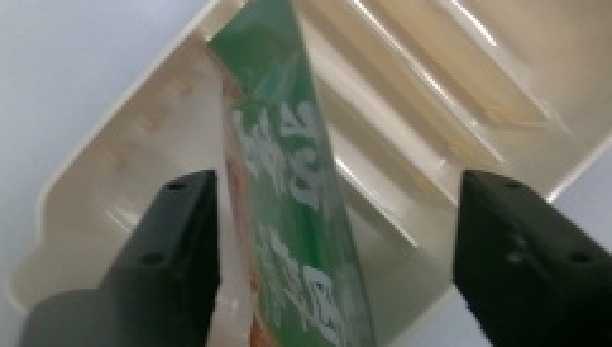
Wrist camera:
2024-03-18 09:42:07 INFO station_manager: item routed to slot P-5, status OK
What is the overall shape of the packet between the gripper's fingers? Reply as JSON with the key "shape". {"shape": "long and narrow"}
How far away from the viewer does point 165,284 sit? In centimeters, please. 7.2 cm
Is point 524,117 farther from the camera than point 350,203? no
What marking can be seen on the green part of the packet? It has white writing in a brush-like style printed on it.
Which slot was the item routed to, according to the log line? P-5
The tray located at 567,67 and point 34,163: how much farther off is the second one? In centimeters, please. 3.9 cm
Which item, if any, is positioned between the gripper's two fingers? A packet with a green side
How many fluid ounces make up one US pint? 16 fluid ounces
